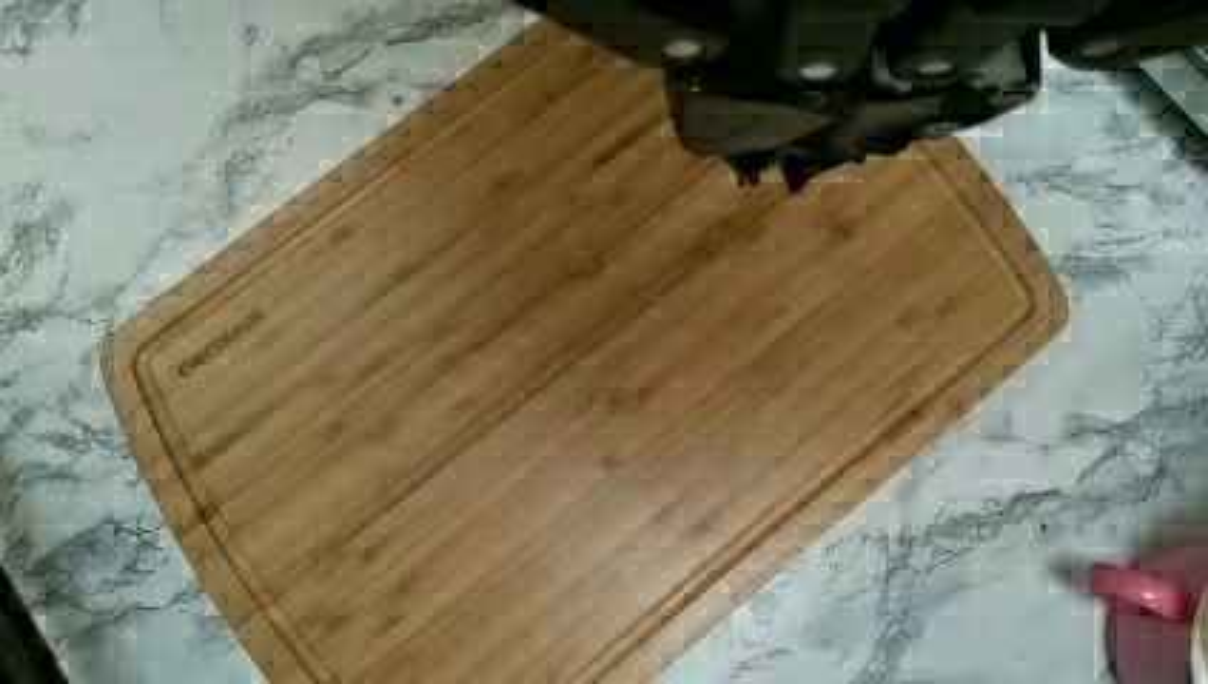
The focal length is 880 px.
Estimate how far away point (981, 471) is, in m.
0.425
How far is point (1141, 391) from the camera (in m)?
0.433
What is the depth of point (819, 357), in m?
0.427
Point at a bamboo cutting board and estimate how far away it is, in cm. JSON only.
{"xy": [571, 371], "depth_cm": 42.9}
